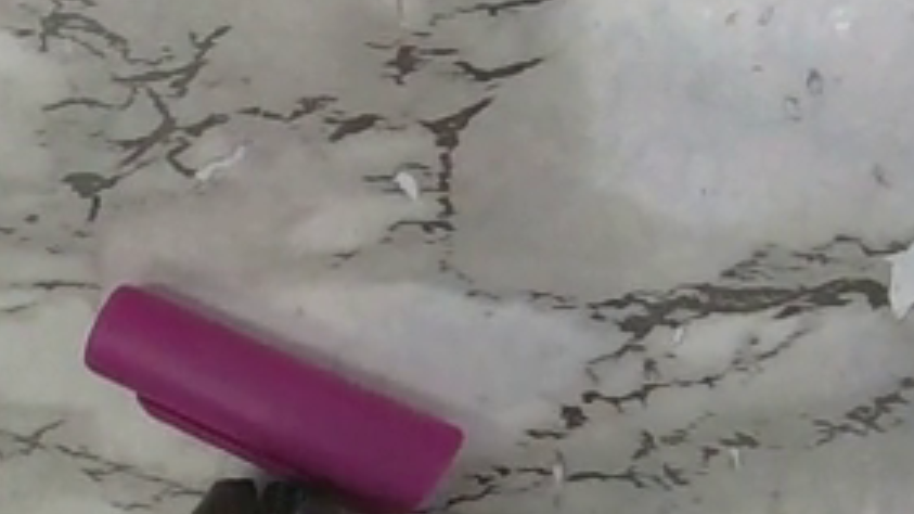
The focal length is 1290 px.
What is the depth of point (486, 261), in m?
0.143
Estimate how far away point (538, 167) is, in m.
0.140
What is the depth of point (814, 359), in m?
0.140
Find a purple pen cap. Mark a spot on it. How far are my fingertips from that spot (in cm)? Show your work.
Where the fingertips would meet: at (265, 508), depth ≈ 14.9 cm
Purple pen cap: at (235, 392), depth ≈ 14.2 cm
Ahead = object depth − fingertip depth = 14.2 − 14.9 = -0.7 cm
Right of the fingertips ≈ -0.3 cm
Down from the fingertips ≈ -1.4 cm
Distance = √(ahead² + right² + down²) = √((-0.7)² + (-0.3)² + (-1.4)²) = 1.6 cm
